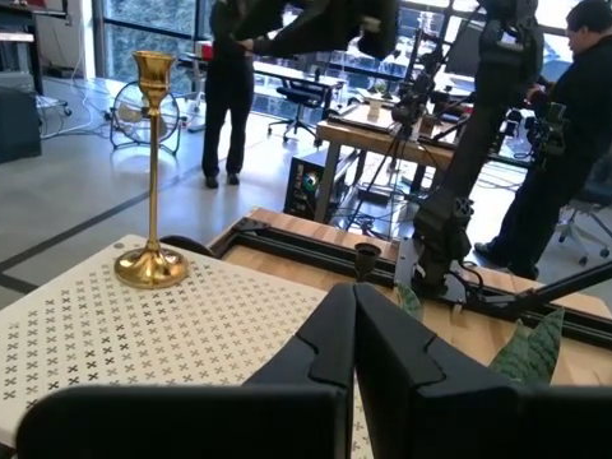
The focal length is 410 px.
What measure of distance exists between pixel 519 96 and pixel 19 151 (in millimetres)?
3345

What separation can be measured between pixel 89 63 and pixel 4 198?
296.8 centimetres

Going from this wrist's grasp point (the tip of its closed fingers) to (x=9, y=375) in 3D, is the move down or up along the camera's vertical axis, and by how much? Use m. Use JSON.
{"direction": "down", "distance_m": 0.075}

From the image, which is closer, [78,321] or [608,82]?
[78,321]

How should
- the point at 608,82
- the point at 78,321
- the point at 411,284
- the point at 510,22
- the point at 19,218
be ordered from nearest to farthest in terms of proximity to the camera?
the point at 78,321 < the point at 510,22 < the point at 411,284 < the point at 608,82 < the point at 19,218

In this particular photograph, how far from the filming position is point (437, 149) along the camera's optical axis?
193.6cm

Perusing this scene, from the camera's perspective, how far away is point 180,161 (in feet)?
11.702

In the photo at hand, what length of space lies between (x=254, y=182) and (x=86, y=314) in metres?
3.137

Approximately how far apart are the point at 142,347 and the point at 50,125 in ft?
13.300

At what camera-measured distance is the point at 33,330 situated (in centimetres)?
30.7

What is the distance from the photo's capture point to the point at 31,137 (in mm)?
3011

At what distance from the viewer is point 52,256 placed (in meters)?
2.059

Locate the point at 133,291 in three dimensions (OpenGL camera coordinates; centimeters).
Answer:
(-15.3, -5.5, -36.9)

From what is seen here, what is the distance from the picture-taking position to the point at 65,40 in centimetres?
461.4

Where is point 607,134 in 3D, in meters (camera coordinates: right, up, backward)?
(1.445, 0.455, -1.926)

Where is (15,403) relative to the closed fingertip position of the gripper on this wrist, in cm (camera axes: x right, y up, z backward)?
(-19.0, -8.6, -14.4)

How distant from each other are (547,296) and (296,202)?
2.124 meters

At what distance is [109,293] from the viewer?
36.1 cm

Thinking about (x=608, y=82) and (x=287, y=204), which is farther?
(x=287, y=204)

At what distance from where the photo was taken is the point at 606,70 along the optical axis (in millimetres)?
1848

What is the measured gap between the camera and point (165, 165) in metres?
3.440

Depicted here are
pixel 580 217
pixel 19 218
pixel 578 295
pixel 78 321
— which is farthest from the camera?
pixel 580 217

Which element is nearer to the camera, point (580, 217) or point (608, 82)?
point (608, 82)

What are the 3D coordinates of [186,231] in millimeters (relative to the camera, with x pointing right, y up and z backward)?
(-721, -12, -2524)

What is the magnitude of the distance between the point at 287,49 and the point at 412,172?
3.216 meters

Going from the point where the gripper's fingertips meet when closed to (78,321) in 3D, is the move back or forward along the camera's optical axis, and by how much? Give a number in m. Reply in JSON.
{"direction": "forward", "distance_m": 0.216}

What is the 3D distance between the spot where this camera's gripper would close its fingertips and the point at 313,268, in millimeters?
662
